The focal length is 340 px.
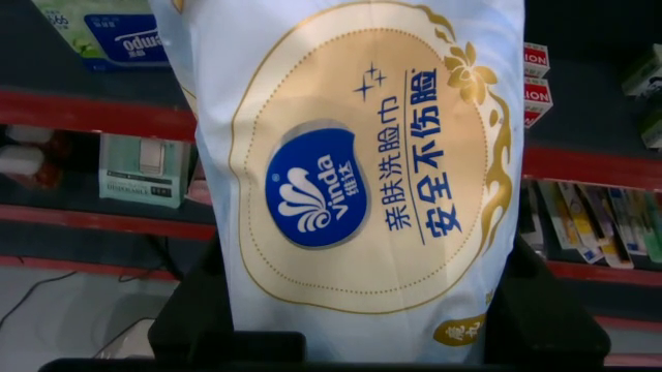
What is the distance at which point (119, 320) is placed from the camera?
41.88 inches

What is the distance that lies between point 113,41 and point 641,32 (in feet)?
2.007

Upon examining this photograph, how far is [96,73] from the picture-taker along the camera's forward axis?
1.223ft

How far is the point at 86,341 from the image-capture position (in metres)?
1.044

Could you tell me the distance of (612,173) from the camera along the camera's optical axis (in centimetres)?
38.7

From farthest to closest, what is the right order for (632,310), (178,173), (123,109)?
(632,310)
(178,173)
(123,109)

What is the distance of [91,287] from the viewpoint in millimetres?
1093

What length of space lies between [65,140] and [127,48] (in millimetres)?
580

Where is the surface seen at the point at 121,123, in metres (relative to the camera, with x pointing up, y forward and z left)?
(0.072, 0.376, 0.230)

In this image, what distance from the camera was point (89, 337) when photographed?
3.441 feet

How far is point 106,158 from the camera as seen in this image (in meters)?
0.722

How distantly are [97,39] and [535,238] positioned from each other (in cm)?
84.6

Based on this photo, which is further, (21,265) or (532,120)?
(21,265)

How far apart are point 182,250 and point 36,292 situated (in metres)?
0.484

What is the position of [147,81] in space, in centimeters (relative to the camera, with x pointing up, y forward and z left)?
(11.8, 37.1, 19.9)

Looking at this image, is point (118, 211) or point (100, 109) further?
point (118, 211)

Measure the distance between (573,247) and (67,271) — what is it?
4.793ft

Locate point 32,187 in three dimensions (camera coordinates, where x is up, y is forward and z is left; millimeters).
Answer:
(1, 753, 659)

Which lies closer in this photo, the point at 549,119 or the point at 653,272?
the point at 549,119

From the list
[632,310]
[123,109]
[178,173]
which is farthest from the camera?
[632,310]

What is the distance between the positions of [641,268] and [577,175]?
0.575 meters

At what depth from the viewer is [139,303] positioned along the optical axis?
1081mm

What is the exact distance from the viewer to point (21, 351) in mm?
1034
